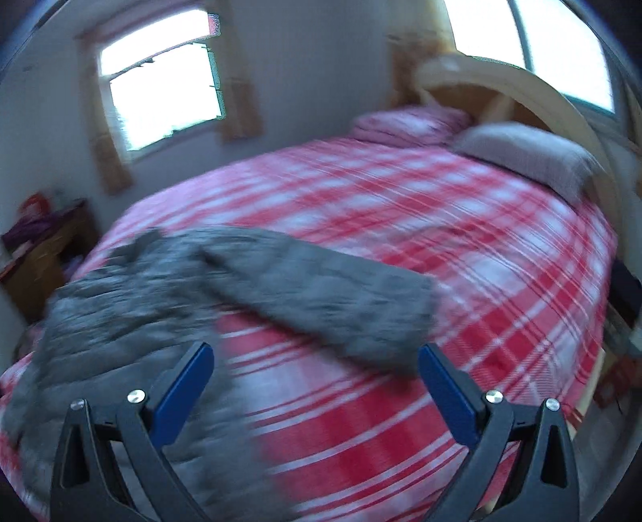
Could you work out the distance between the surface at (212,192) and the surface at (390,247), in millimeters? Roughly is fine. 766 mm
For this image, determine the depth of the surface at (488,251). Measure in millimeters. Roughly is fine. 302 mm
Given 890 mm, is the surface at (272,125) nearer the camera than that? No
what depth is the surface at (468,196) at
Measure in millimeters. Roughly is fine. 454 mm
